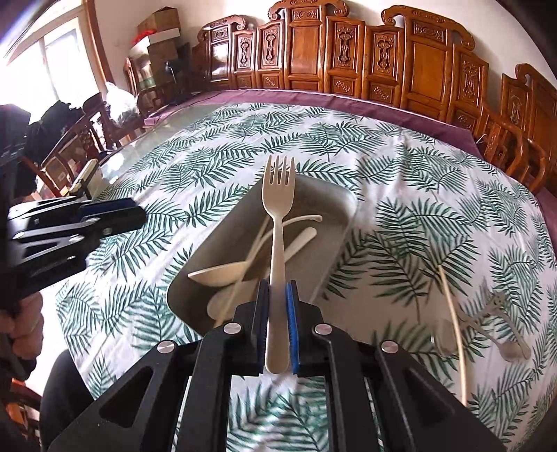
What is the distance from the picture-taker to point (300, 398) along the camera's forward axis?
15.1 centimetres

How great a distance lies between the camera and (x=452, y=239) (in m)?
0.229

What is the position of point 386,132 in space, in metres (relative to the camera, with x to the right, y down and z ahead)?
(0.262, -0.245, 0.425)

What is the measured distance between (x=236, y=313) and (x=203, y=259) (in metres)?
0.130

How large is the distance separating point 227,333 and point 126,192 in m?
0.472

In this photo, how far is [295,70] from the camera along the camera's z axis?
100.6 cm

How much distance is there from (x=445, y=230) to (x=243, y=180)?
329mm

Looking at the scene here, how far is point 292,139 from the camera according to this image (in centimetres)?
42.4

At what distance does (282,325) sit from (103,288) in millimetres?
303

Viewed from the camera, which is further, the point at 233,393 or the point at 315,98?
the point at 315,98

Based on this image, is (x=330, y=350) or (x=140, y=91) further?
(x=140, y=91)

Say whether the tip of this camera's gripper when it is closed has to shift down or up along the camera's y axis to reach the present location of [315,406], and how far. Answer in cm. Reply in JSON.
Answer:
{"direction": "down", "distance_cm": 11.8}

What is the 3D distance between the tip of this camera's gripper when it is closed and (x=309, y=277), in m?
0.104

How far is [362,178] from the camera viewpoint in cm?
32.2

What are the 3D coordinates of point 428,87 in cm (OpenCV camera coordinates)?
(75.9, -73.8, 67.6)

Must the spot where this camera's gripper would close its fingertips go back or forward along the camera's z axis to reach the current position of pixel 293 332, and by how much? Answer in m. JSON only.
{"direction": "back", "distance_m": 0.049}

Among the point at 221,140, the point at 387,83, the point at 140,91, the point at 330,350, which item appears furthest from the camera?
the point at 140,91

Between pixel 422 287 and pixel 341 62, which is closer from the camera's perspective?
pixel 422 287

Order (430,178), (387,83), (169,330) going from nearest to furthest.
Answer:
(169,330) < (430,178) < (387,83)

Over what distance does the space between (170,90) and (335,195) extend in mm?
1743

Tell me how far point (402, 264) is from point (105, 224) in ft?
0.957

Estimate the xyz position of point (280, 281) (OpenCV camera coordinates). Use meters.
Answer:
(0.002, 0.027, 0.124)

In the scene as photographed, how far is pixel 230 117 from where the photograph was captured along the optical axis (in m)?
0.564

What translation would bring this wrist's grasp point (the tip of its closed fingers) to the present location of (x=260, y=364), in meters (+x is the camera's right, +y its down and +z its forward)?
(-0.007, 0.010, -0.063)

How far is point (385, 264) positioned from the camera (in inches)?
8.89

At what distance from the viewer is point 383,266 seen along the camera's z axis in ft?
0.734

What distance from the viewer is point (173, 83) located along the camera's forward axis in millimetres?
1208
